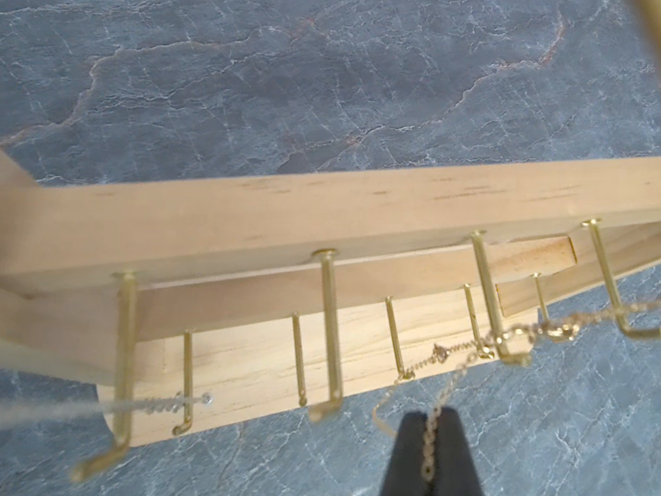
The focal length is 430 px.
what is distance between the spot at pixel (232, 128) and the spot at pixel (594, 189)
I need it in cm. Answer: Somewhere around 24.0 centimetres.
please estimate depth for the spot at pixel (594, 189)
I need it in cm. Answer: Around 11.6 centimetres.
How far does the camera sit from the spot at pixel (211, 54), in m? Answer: Approximately 0.313 metres.
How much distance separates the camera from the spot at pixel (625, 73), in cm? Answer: Looks like 37.4 centimetres.
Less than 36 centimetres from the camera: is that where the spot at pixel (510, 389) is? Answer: Yes
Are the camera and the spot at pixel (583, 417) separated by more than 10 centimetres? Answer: Yes
